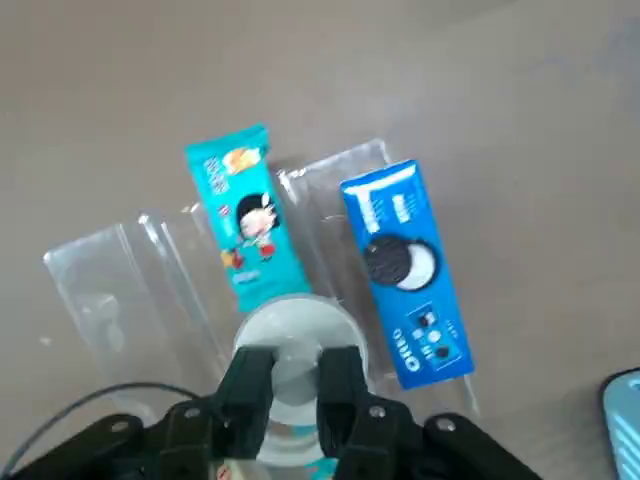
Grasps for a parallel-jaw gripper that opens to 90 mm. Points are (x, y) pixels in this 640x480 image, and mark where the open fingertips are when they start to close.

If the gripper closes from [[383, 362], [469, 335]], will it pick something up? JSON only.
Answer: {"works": false, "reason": "off_balance"}

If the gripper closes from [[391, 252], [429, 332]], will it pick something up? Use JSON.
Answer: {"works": false, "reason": "too_narrow"}

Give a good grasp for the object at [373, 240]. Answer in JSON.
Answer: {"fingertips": [[356, 285], [451, 257]]}

